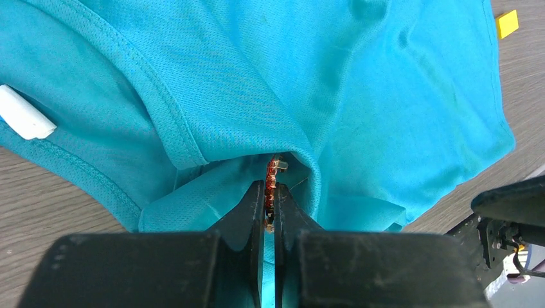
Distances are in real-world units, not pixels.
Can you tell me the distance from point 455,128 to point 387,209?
0.177 metres

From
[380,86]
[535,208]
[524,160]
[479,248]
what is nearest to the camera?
[535,208]

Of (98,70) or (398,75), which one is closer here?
(98,70)

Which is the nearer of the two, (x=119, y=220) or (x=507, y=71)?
(x=119, y=220)

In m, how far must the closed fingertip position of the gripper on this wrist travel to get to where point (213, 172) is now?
0.032

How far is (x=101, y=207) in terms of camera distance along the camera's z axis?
0.512ft

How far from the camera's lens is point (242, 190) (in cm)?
15.5

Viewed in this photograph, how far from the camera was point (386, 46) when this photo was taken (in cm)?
26.2

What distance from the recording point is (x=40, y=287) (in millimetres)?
30

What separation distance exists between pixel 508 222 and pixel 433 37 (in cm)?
29.4

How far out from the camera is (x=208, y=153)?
0.437 feet

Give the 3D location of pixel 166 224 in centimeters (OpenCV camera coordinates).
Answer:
(-5.6, 3.7, 14.6)

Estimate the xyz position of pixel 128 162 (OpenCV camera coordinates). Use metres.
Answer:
(-0.078, 0.004, 0.149)

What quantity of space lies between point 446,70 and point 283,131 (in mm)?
271

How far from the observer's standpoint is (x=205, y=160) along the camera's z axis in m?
0.135

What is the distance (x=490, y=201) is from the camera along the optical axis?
0.447 feet

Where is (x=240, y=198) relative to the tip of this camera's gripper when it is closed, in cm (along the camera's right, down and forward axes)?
(-1.5, 0.6, 0.5)

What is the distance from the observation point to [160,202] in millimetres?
151

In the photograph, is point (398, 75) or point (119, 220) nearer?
point (119, 220)

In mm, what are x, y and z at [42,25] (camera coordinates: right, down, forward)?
(-110, -62, 131)

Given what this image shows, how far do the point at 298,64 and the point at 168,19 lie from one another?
0.106 meters

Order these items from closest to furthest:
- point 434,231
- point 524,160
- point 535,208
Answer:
point 535,208 < point 434,231 < point 524,160

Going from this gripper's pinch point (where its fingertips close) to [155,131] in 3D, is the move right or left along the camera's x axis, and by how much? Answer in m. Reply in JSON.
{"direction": "left", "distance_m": 0.056}

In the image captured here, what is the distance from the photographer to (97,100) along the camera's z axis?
0.444ft

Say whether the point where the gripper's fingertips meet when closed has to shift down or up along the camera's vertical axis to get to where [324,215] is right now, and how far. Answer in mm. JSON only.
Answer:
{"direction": "down", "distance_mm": 31}

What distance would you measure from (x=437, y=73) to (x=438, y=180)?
11.8cm

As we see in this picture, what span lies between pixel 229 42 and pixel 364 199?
16.6 cm
